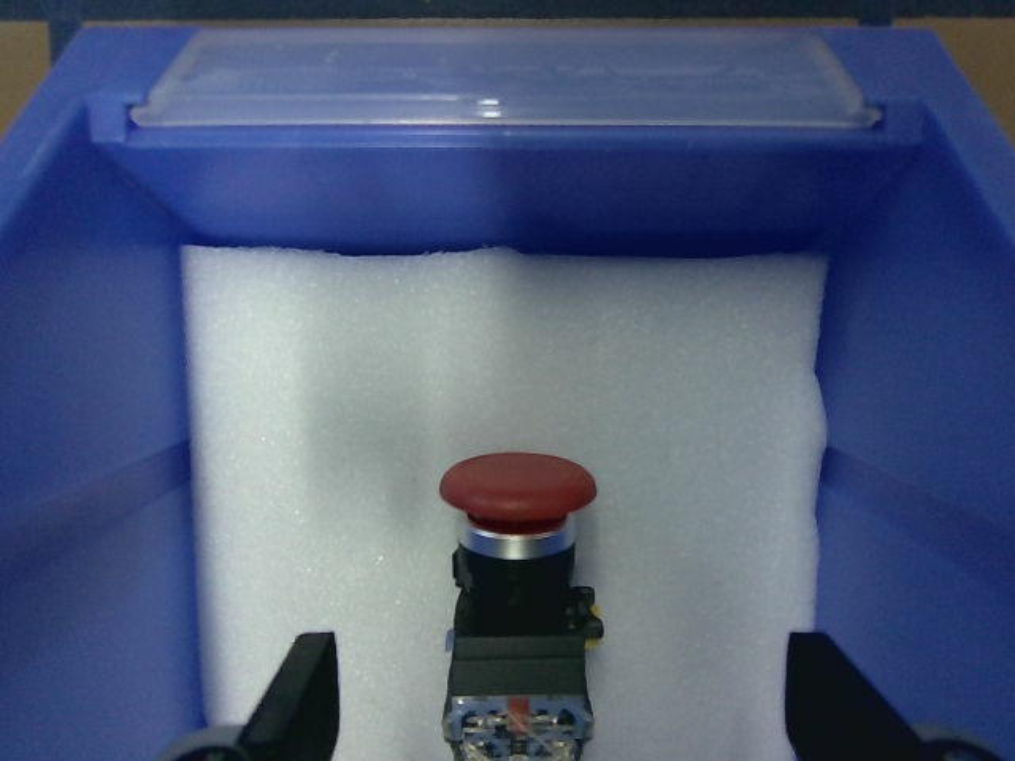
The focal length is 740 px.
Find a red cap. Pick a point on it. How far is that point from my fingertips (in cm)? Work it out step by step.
Where the fingertips would meet: pixel (568, 647), depth: about 16.0 cm
Red cap: pixel (513, 492), depth: about 16.9 cm
Ahead = object depth - fingertip depth = 16.9 - 16.0 = 0.9 cm
Right of the fingertips: about -1.2 cm
Down from the fingertips: about -3.2 cm
Distance = sqrt(ahead^2 + right^2 + down^2) = sqrt(0.9^2 + (-1.2)^2 + (-3.2)^2) = 3.5 cm
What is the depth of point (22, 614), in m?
0.138
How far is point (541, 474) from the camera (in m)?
0.180
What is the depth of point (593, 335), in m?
0.197
